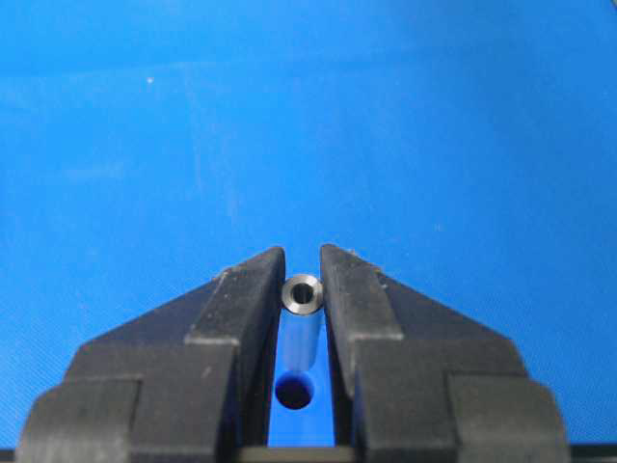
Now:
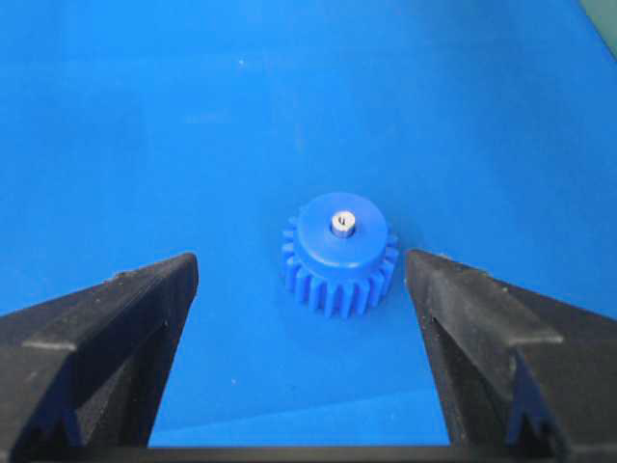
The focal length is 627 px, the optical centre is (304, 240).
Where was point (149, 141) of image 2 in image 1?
[13, 213]
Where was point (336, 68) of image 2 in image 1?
[284, 87]
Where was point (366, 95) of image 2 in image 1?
[327, 127]
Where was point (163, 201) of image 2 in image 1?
[32, 314]
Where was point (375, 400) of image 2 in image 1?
out of view
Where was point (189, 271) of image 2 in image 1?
on the gripper
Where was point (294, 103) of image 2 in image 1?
[225, 144]
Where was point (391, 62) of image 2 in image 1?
[360, 74]
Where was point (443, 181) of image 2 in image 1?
[438, 262]
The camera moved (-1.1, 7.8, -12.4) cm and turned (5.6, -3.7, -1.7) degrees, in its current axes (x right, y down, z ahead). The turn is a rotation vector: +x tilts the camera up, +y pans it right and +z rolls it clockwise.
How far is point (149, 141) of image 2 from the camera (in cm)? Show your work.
In image 1: (13, 213)
Lens distortion: small
With the camera's turn undone = (13, 213) rotated by (-5.6, 3.7, 1.7) degrees = (61, 266)
Parallax in y = 266 − 141 = 125 px
Pixels from centre = 266 − 240 = 26 px
Depth = (focal length × move down − pixels from centre × move ahead) ÷ parallax = (627 × 7.8 − 26 × (-12.4)) ÷ 125 = (4890.6 − (-322.4)) ÷ 125 = 5213 ÷ 125 = 41.7 cm
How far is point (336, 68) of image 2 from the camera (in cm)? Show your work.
In image 1: (284, 87)
Lens distortion: small
With the camera's turn undone = (284, 87) rotated by (-5.6, 3.7, 1.7) degrees = (328, 151)
Parallax in y = 151 − 68 = 83 px
Pixels from centre = 151 − 240 = -89 px
Depth = (focal length × move down − pixels from centre × move ahead) ÷ parallax = (627 × 7.8 − (-89) × (-12.4)) ÷ 83 = (4890.6 − 1103.6) ÷ 83 = 3787 ÷ 83 = 45.6 cm
